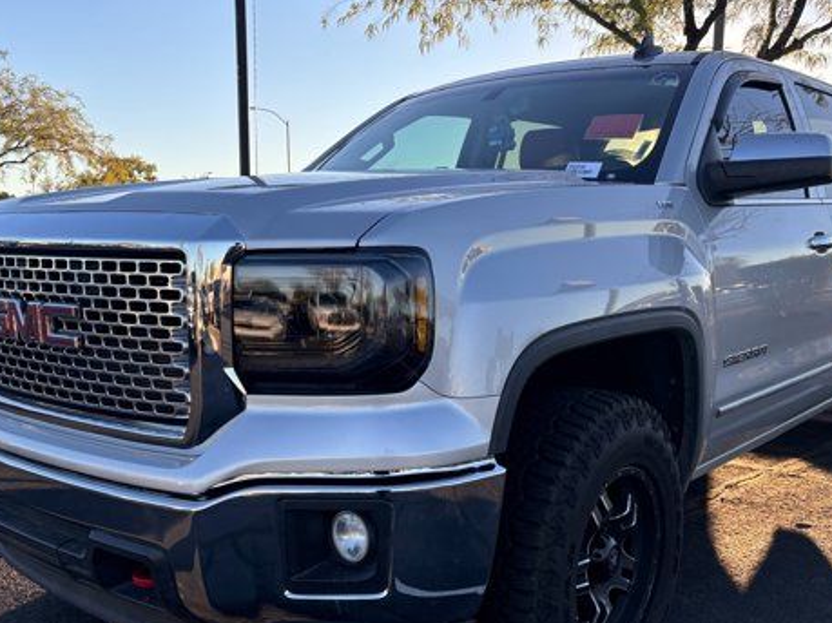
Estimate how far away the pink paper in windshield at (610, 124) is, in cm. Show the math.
Edges: (587, 128), (640, 127)
True size ≈ 18.6 cm
Size in the image = √((640 - 587)² + (128 - 127)²) = 53 px
Focal length ≈ 920 px
Depth = focal length · true size / size in the image = 920 · 18.6 / 53 = 322.9 cm
